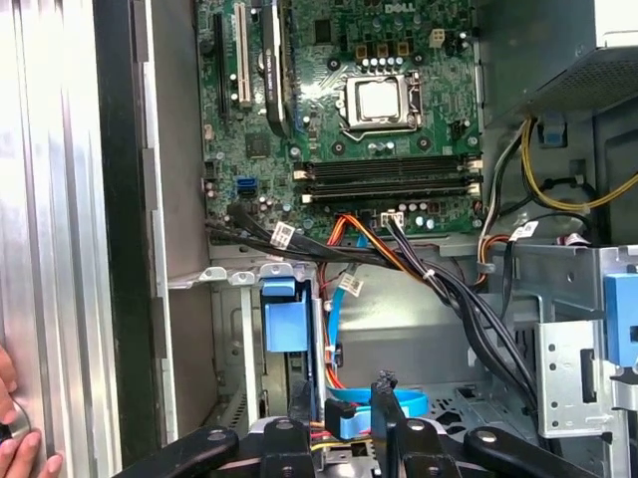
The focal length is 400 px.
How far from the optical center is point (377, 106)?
13.48 inches

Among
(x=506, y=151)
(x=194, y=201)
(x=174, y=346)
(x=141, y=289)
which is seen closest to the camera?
(x=141, y=289)

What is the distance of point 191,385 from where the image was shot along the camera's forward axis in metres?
0.284

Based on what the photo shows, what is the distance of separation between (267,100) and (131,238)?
144mm

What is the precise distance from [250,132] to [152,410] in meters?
0.239

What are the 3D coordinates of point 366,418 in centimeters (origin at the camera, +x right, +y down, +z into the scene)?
(2.0, 7.4, 16.5)

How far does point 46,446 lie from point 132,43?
38.6 centimetres

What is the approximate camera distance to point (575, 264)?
22.4 cm

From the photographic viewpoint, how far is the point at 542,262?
0.835 feet

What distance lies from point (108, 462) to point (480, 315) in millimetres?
370

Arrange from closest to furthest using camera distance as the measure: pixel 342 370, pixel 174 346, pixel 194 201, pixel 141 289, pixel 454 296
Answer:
1. pixel 141 289
2. pixel 174 346
3. pixel 454 296
4. pixel 194 201
5. pixel 342 370

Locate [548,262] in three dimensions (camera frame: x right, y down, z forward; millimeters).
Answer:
(146, 12, 249)

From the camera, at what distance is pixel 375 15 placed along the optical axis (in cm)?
34.6

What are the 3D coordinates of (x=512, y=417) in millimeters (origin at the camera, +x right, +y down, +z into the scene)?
(154, 139, 310)

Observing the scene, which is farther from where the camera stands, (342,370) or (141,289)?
(342,370)

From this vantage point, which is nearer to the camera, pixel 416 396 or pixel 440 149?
pixel 416 396

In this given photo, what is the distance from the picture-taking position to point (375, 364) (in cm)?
36.6

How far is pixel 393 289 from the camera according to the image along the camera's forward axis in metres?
0.366

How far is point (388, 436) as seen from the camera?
0.374ft

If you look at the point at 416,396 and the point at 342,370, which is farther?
the point at 342,370

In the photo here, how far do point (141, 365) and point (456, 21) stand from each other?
1.198ft

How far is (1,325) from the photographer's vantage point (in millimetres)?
371

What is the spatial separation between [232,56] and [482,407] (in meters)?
0.373
